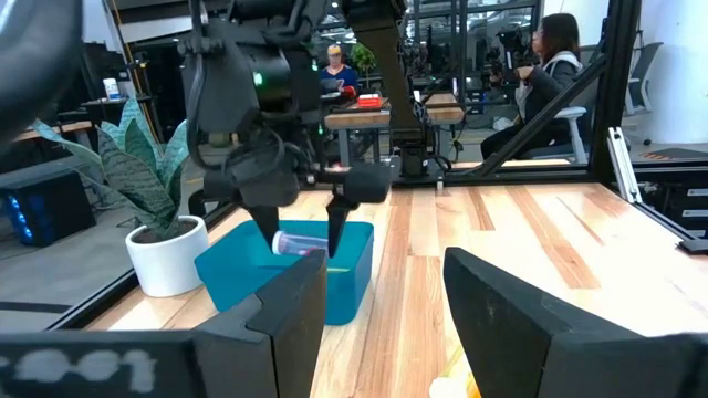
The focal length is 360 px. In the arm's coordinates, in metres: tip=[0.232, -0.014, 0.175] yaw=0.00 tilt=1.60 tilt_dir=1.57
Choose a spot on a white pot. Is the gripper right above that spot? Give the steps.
White pot: pixel (163, 260)
Going straight down, the gripper lands: below the picture
Gap right in the picture: about -0.259 m
Gap up in the picture: about 0.292 m
Picture right, in the arm's axes = (cos(yaw), sin(yaw)) = (cos(0.00), sin(0.00)) = (1.000, 0.000)
Picture up, in the arm's axes = (-sin(yaw), cos(yaw)) = (0.000, 1.000)
Move = gap right * picture right + gap up * picture up = -0.259 * (1.000, 0.000) + 0.292 * (0.000, 1.000) = (-0.259, 0.292) m
Goal = tip + move = (0.232, -0.014) + (-0.259, 0.292) = (-0.027, 0.278) m
Length of the move = sqrt((-0.259)^2 + 0.292^2) = 0.390 m
Lined up (within 0.02 m)? 0.390 >= 0.02, so no
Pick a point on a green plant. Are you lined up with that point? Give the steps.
Green plant: pixel (141, 170)
Going straight down, the gripper lands: below the picture
Gap right in the picture: about -0.250 m
Gap up in the picture: about 0.281 m
Picture right, in the arm's axes = (cos(yaw), sin(yaw)) = (cos(0.00), sin(0.00)) = (1.000, 0.000)
Picture up, in the arm's axes = (-sin(yaw), cos(yaw)) = (0.000, 1.000)
Move = gap right * picture right + gap up * picture up = -0.250 * (1.000, 0.000) + 0.281 * (0.000, 1.000) = (-0.250, 0.281) m
Goal = tip + move = (0.232, -0.014) + (-0.250, 0.281) = (-0.018, 0.267) m
Length of the move = sqrt((-0.250)^2 + 0.281^2) = 0.376 m
Lined up (within 0.02 m)? 0.376 >= 0.02, so no
